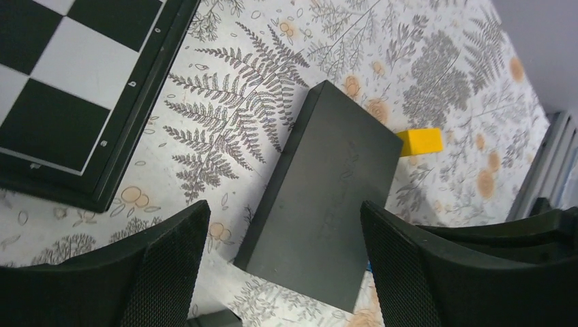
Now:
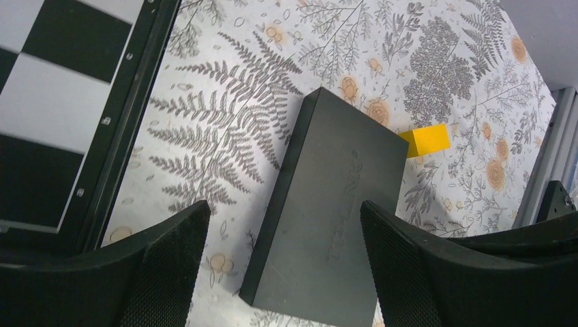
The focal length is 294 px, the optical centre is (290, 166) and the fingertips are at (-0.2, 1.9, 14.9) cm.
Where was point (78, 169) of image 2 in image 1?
[104, 122]
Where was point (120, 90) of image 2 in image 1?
[147, 58]
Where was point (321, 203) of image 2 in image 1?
[316, 186]
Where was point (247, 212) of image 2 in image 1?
[248, 187]
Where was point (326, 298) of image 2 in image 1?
[315, 273]
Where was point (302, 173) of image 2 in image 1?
[302, 156]
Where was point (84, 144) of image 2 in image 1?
[111, 101]
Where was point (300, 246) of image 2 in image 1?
[294, 223]
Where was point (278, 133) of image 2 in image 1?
[282, 120]
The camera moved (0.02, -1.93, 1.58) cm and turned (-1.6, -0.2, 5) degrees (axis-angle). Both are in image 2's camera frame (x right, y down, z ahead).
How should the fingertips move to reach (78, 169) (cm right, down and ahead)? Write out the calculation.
In image 1: (104, 122)
Lens distortion: small
With the camera's turn undone = (104, 122) rotated by (1.6, 0.2, -5) degrees = (101, 130)
Parallax in y = 130 − 169 = -39 px
Pixels from centre = 130 − 166 = -36 px
Depth = (focal length × move down − pixels from centre × move ahead) / parallax = (294 × (-1.93) − (-36) × 1.58) / (-39) = (-567.42 − (-56.88)) / (-39) = -510.54 / (-39) = 13.1 cm
Right of the camera ≈ -9.6 cm
Down from the camera ≈ 0.1 cm
From the fingertips = (right, down, depth) − fingertips = (-9.6, 0.1, 13.1) − (-0.2, 1.9, 14.9) = (-9.4, -1.8, -1.8) cm
Between the fingers? no
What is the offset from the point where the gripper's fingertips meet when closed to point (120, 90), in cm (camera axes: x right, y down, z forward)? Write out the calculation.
In image 1: (147, 58)
Lens distortion: small
With the camera's turn undone = (147, 58) rotated by (1.6, 0.2, -5) degrees = (138, 62)
Parallax in y = 62 − 90 = -28 px
Pixels from centre = 62 − 166 = -104 px
Depth = (focal length × move down − pixels from centre × move ahead) / parallax = (294 × (-1.93) − (-104) × 1.58) / (-28) = (-567.42 − (-164.32)) / (-28) = -403.1 / (-28) = 14.4 cm
Right of the camera = (x − centre x) × depth / focal length = (120 − 290) × 14.4 / 294 = -8.3 cm
Down from the camera = (y − centre y) × depth / focal length = (90 − 166) × 14.4 / 294 = -3.7 cm
From the fingertips = (right, down, depth) − fingertips = (-8.3, -3.7, 14.4) − (-0.2, 1.9, 14.9) = (-8.1, -5.6, -0.5) cm
Between the fingers? no
